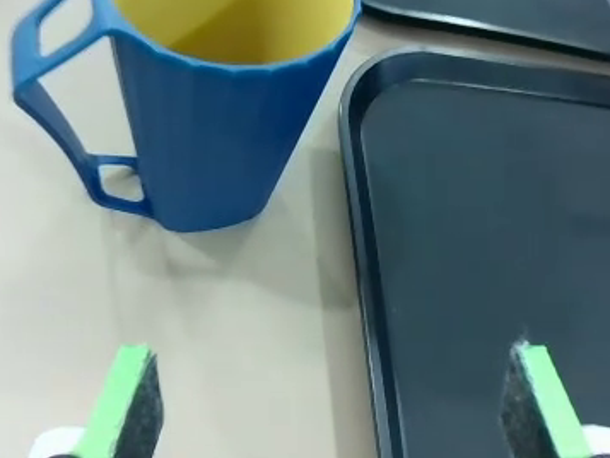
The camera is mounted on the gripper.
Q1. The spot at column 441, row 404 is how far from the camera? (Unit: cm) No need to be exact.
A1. 25 cm

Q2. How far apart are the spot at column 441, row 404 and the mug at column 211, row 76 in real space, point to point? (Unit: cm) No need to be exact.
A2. 17 cm

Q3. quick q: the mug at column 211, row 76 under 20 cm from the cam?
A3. yes

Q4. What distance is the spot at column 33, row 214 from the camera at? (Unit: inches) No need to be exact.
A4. 10 in

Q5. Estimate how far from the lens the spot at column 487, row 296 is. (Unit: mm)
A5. 274 mm

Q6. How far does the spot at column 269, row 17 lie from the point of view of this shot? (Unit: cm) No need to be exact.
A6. 22 cm

